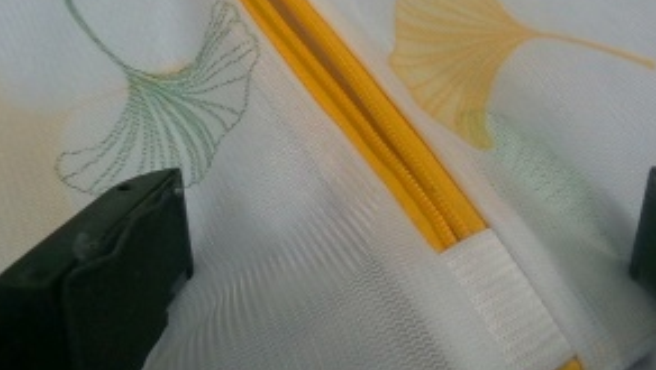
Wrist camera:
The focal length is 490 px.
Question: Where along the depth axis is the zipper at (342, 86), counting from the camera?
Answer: 114 millimeters

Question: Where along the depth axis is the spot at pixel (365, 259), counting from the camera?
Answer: 84 millimeters

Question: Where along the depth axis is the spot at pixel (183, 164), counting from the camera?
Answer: 110 millimeters

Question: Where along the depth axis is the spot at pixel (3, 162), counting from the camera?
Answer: 114 millimeters

